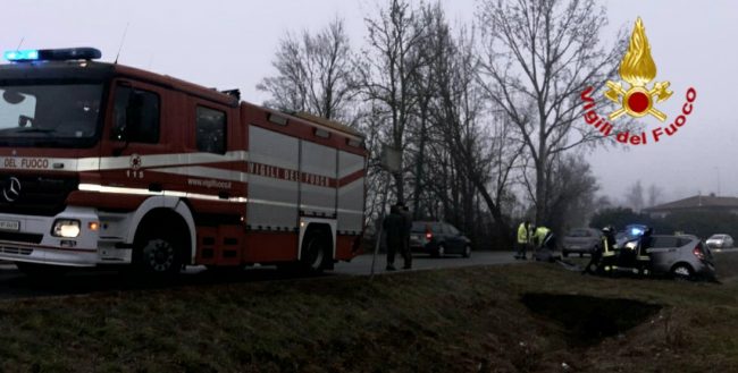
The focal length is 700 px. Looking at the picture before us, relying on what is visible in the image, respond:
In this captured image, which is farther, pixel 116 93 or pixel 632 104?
pixel 632 104

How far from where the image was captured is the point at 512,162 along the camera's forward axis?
49688 millimetres

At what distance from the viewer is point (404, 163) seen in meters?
41.7

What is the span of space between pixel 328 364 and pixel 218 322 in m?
1.45

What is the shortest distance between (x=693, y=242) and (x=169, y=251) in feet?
53.4

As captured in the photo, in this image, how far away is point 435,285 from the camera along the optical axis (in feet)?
48.2

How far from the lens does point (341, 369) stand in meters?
8.71

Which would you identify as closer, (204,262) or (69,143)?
(69,143)

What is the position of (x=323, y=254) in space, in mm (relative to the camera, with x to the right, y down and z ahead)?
(-882, 1307, 13508)

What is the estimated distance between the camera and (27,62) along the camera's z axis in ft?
29.8

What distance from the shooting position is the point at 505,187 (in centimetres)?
4872

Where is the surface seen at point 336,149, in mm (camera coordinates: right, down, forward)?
(-630, -730, 13719)

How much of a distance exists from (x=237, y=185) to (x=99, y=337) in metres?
4.11

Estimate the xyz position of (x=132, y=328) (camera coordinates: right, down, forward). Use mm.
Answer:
(-2485, 1490, 7391)

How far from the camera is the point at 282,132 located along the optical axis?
468 inches

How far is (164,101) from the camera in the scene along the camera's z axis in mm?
9336

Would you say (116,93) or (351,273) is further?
(351,273)

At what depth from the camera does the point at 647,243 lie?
20.7 metres

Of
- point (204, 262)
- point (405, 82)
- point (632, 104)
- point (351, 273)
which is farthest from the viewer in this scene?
point (405, 82)

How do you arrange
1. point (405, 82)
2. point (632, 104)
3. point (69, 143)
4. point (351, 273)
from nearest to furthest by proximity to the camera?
1. point (69, 143)
2. point (351, 273)
3. point (632, 104)
4. point (405, 82)

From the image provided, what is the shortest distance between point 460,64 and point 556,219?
17.8 metres

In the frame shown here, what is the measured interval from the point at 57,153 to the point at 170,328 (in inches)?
100

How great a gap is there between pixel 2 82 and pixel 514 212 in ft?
152
